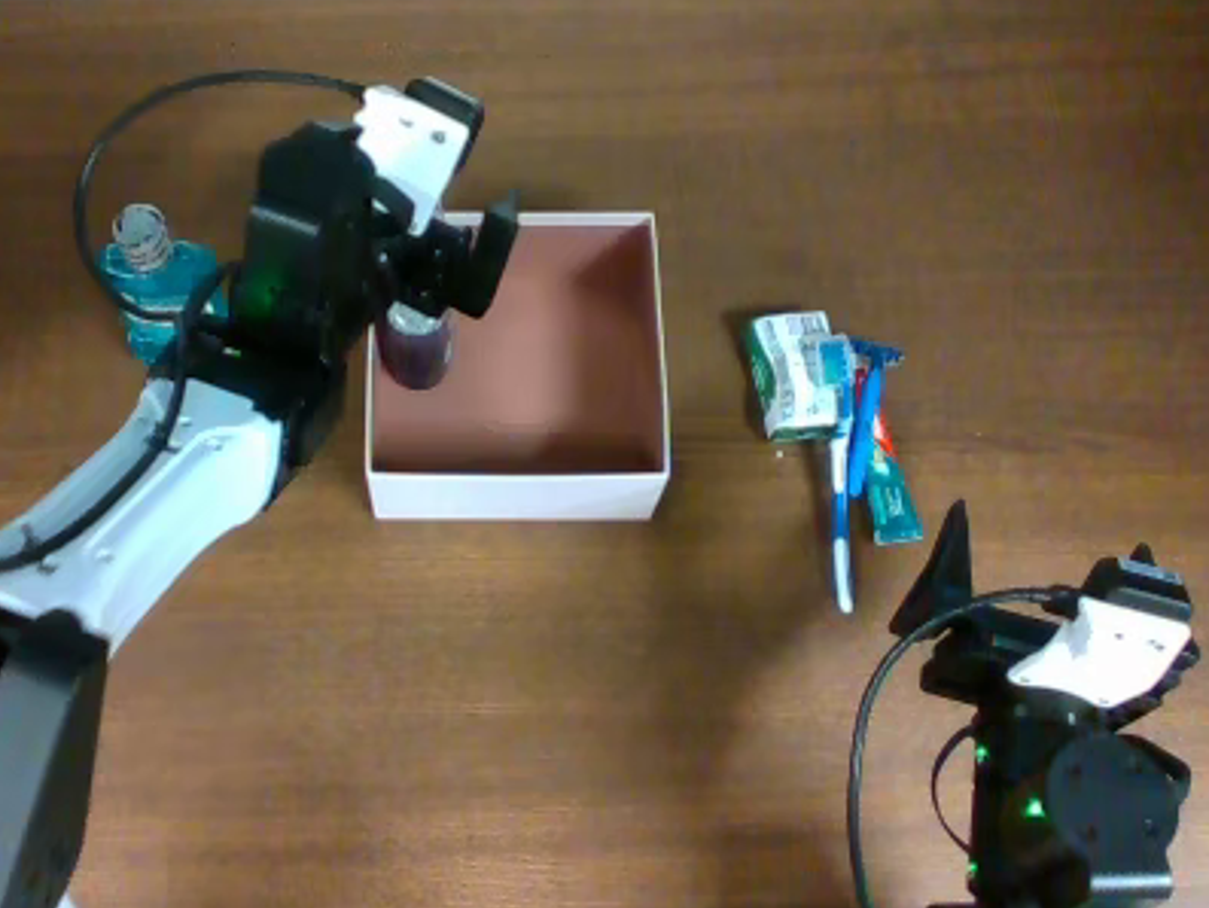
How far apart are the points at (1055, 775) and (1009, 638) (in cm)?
11.0
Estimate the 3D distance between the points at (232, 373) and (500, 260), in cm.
20.1
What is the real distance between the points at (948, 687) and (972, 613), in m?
0.06
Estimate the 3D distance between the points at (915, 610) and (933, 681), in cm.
4.3
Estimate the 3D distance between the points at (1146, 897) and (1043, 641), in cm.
14.5
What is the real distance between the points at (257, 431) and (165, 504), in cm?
7.3
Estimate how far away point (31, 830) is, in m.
0.45
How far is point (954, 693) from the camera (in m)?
0.74
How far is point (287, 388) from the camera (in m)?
0.64
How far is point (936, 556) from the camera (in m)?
0.77
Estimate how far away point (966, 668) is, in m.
0.72
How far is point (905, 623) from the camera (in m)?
0.74
